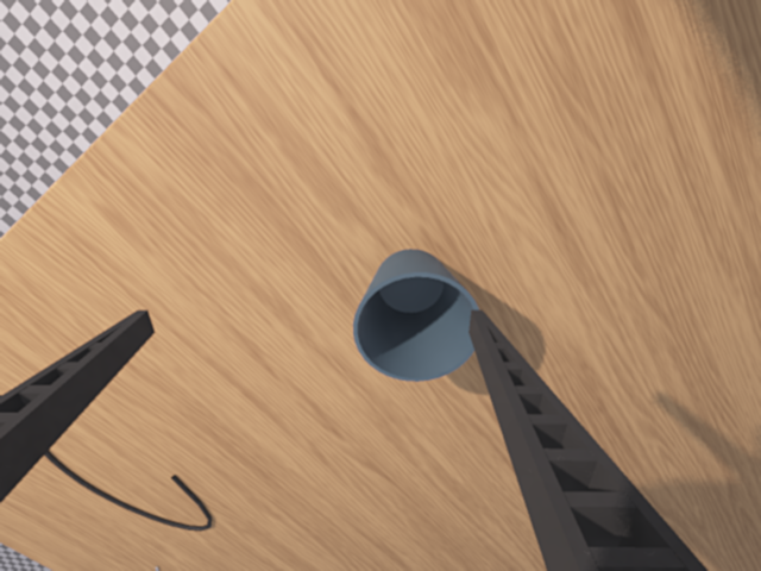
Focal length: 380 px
**Question:** How far must I push the gripper forward so the fingertips line up with the cup seen at [414, 319] in cm? Number only.
**Answer:** 17.5

**Question:** For a student exercise: find the displacement, in the gripper frame, from the fingertips to the point at [583, 55]. (in cm)
**Answer:** 15.5 right, 8.8 up, 19.0 forward

**Question:** Is the cup seen at [414, 319] located on the left relative to the gripper in this image? True or false?
**Answer:** False

**Question:** wrist camera vertical offset from the gripper's centerline to the point at [238, 493]
(in cm)
**Answer:** 35.7 down

**Question:** how much sideways and how much vertical for the gripper to target the point at [589, 23]
(in cm)
**Answer:** 15.5 right, 10.6 up

**Question:** do i go right to grab the point at [238, 493]? True or false?
**Answer:** False

**Question:** How far forward is the point at [589, 23], measured from the fingertips along where the gripper points in cm? Number only.
**Answer:** 19.0

**Question:** I need the approach-axis distance from the fingertips to the point at [238, 493]. (in cm) Number only.
**Answer:** 18.6

